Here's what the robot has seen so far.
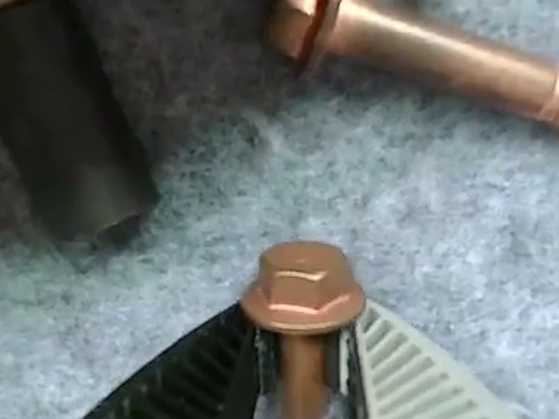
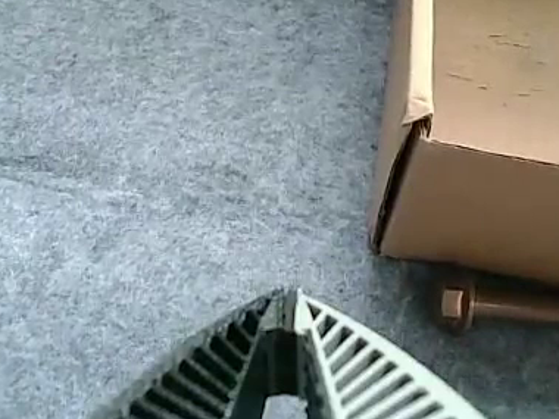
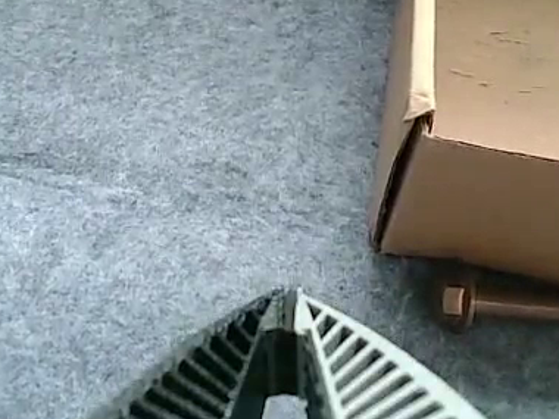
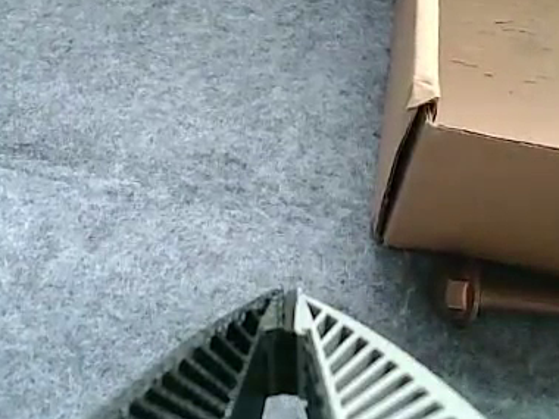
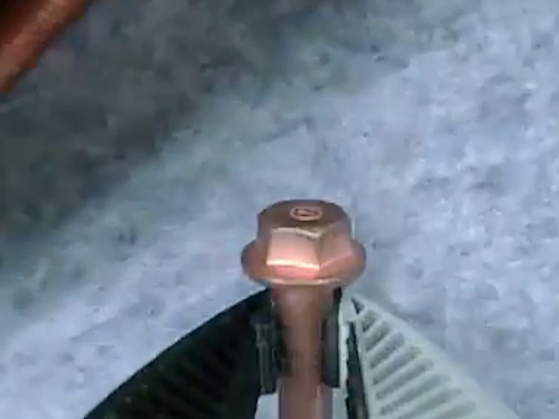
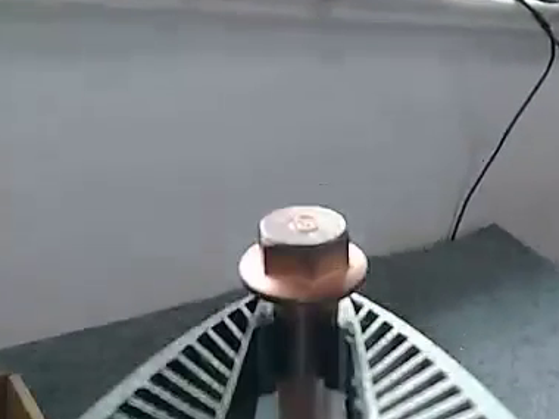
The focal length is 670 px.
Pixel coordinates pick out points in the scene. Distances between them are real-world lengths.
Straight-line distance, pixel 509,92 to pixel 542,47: 2.3 inches.
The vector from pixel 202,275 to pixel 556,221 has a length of 20.5 inches.
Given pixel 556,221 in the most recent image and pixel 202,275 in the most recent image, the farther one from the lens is pixel 556,221 in the most recent image.
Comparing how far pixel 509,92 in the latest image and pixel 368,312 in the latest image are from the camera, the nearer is pixel 368,312 in the latest image.
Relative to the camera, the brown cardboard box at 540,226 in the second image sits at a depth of 6.4 inches.
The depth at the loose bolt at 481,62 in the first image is 3.7 inches.
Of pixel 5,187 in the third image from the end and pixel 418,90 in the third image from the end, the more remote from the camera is pixel 5,187 in the third image from the end.
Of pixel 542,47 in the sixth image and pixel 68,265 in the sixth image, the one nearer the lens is pixel 68,265 in the sixth image.
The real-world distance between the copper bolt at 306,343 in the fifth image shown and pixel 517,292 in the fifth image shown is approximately 1.6 inches.
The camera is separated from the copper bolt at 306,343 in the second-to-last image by 4.6 inches.
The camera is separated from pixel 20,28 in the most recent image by 15.2 inches.
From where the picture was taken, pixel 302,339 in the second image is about 4.7 inches away.
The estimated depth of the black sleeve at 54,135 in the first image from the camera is 3.5 inches.
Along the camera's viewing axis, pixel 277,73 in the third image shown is 8.7 inches out.
